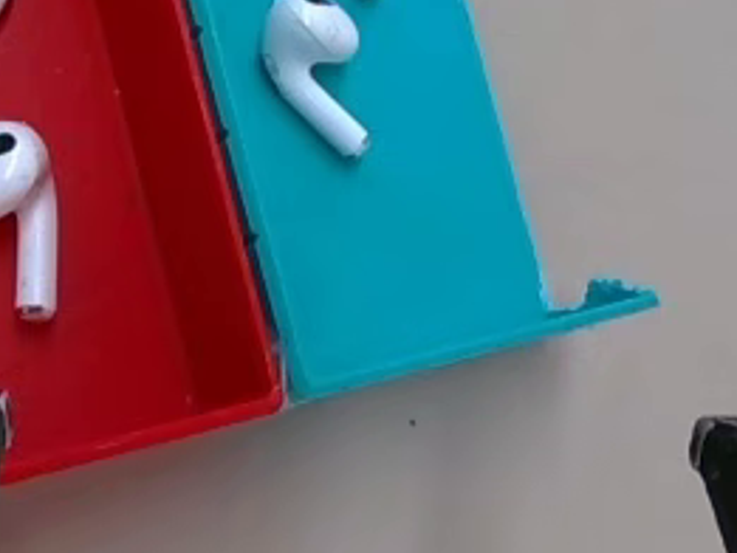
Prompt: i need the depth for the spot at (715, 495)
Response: 4.0 inches

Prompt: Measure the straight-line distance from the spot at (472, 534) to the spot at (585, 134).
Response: 3.5 inches

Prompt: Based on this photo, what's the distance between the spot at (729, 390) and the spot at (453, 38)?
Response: 3.7 inches

